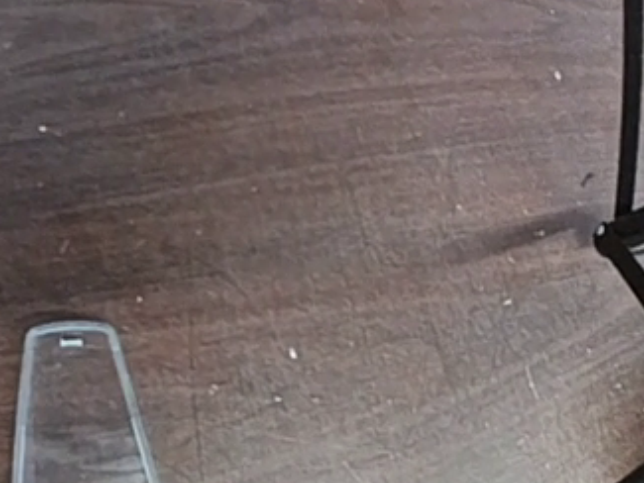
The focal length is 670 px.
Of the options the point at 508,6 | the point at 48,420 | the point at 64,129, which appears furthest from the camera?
the point at 508,6

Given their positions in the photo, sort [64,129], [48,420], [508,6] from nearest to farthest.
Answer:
[48,420]
[64,129]
[508,6]

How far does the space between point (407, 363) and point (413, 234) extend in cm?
6.5

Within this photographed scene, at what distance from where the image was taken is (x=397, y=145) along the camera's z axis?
1.132 feet

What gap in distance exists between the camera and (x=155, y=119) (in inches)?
11.93

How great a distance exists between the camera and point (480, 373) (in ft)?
1.065

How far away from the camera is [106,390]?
0.262m

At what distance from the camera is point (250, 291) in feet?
0.971

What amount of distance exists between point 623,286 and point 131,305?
28.0cm

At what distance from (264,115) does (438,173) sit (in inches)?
3.83

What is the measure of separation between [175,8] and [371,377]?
0.208 m

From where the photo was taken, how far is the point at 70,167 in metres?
0.283

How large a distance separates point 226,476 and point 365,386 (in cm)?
7.5

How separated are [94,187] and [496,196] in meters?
0.211

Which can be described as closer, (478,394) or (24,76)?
(24,76)

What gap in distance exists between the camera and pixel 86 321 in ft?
0.876

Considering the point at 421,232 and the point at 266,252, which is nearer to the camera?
the point at 266,252

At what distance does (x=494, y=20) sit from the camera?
0.399m

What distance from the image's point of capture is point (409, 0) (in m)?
0.379

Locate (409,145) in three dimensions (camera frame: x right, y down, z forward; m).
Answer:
(0.046, -0.050, 0.347)

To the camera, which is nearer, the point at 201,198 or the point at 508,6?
the point at 201,198

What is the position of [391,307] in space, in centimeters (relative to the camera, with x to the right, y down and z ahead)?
(3.3, 3.2, 31.7)

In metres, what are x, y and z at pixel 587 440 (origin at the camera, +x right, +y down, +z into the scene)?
(0.147, 0.108, 0.337)
